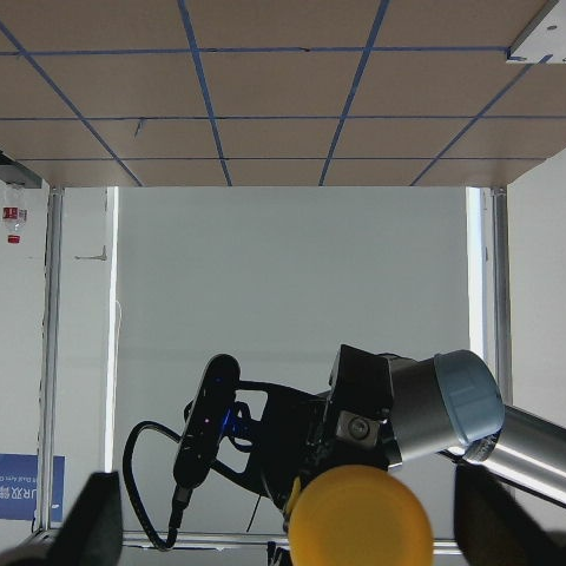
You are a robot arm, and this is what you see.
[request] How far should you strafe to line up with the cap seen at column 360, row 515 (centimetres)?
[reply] Right: 2.7cm
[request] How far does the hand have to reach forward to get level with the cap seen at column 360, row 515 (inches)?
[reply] 0.8in
